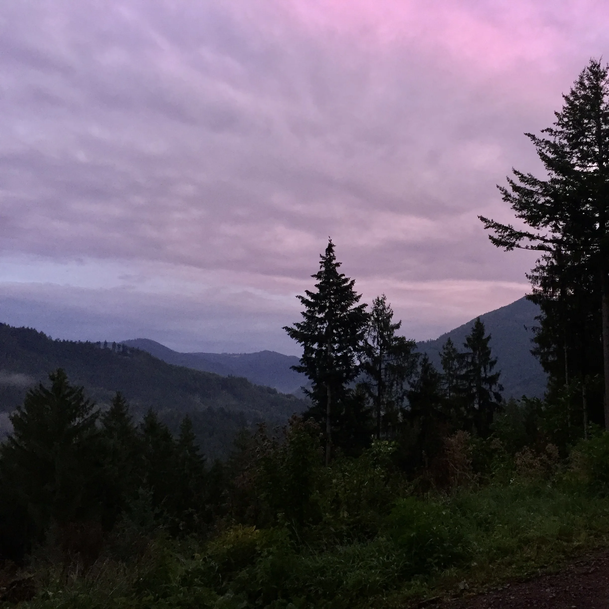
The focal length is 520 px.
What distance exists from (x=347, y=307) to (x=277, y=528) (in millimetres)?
21139

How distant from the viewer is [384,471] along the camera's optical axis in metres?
8.17

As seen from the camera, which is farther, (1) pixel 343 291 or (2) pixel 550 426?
(1) pixel 343 291

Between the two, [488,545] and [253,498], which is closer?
[488,545]

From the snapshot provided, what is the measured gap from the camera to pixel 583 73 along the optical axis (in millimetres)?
17297

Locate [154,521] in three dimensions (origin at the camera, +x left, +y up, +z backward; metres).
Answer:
(7.48, -10.77, -25.80)

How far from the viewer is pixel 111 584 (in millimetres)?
5496

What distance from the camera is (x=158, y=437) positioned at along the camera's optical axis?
5056cm

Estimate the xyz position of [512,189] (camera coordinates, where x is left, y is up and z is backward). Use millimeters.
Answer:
(-6766, 3725, -16859)

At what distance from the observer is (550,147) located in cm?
1723

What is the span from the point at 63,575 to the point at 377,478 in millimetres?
4275

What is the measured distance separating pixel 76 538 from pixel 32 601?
1999 cm

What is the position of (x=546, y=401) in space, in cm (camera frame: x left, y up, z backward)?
(-1162, -465, -2489)

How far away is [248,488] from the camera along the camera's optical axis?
9.06 meters

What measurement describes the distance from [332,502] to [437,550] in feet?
6.81

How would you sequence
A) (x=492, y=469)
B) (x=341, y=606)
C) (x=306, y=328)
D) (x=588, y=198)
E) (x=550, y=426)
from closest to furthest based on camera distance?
(x=341, y=606) → (x=492, y=469) → (x=588, y=198) → (x=550, y=426) → (x=306, y=328)

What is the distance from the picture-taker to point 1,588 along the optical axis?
5969 mm

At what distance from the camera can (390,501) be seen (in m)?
7.43

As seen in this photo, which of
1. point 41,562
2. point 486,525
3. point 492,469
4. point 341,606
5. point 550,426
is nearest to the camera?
point 341,606

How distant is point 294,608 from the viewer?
4.90 meters

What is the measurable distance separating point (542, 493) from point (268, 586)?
5.04 meters

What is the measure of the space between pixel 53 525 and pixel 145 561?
26879 millimetres
